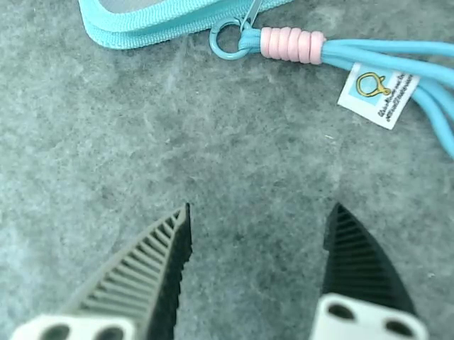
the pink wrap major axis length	0.028 m
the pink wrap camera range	0.147 m
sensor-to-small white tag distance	0.147 m
